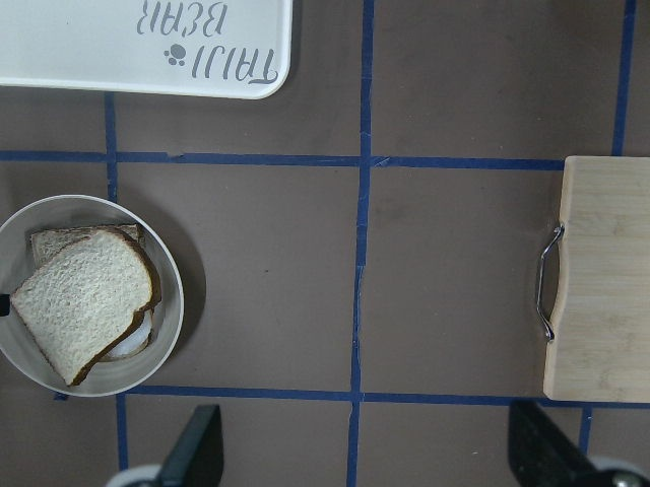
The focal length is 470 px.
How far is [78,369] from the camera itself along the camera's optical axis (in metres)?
0.429

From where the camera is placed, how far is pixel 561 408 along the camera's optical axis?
0.480 metres

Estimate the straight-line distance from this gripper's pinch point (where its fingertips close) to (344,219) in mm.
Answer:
310

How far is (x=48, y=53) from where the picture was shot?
44.1cm

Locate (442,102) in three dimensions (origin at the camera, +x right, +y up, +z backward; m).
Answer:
(0.108, 0.132, -0.442)

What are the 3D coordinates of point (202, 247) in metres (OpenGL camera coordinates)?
(-0.123, -0.003, -0.466)

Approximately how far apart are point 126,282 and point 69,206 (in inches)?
3.83

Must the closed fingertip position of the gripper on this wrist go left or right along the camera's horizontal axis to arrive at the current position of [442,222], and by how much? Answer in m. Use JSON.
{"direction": "right", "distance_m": 0.100}

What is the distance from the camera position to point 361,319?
1.552 ft

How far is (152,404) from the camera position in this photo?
0.491 meters

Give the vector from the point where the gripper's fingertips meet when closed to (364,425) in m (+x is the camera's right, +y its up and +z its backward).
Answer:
(0.026, -0.131, -0.329)

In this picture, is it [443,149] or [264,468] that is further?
[264,468]

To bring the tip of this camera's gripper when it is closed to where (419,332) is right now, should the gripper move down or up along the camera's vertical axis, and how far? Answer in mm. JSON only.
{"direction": "down", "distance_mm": 31}

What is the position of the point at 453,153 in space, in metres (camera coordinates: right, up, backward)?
(0.120, 0.085, -0.448)

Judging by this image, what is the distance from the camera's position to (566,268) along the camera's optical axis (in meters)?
0.447

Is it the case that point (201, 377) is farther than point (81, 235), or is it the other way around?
point (201, 377)

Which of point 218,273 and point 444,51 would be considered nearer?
point 444,51

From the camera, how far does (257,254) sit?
1.528 ft

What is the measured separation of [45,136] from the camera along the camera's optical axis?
455 millimetres

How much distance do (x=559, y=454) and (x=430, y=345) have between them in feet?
1.207

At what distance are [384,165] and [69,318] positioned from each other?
0.325 meters

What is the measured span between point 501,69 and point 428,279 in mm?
208

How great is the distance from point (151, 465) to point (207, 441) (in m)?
0.440

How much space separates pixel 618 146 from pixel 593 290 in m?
0.138

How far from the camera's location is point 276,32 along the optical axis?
1.424 feet
